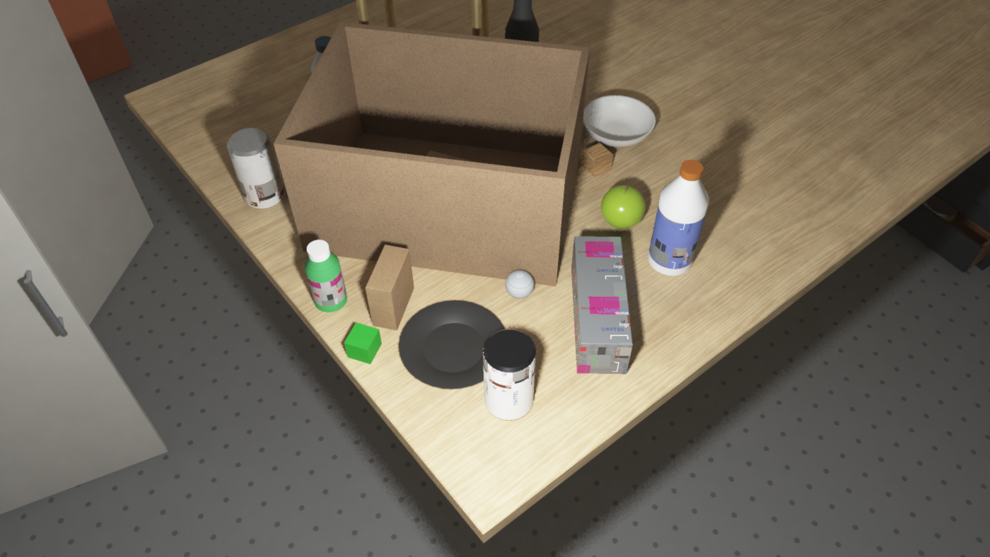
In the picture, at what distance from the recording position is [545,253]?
118.1 centimetres

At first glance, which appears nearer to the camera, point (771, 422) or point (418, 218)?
point (418, 218)

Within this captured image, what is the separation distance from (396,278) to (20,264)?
640 millimetres

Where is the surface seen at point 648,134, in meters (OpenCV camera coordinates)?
(0.264, -0.248, 1.407)

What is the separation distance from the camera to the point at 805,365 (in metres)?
1.938

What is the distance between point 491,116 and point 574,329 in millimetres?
417

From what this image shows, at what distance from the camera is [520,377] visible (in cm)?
100.7

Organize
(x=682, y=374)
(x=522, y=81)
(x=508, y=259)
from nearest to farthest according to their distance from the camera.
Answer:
(x=682, y=374)
(x=508, y=259)
(x=522, y=81)

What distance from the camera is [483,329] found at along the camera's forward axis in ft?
3.846

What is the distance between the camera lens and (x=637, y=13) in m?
1.711

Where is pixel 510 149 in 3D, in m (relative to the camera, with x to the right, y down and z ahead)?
(0.028, -0.225, 1.425)

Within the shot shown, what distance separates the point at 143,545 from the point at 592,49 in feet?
4.446

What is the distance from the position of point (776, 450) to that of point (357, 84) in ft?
3.877

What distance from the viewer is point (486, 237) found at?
3.868 feet

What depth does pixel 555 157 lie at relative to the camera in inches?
55.77

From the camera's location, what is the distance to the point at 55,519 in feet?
5.578

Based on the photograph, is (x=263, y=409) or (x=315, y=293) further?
(x=263, y=409)
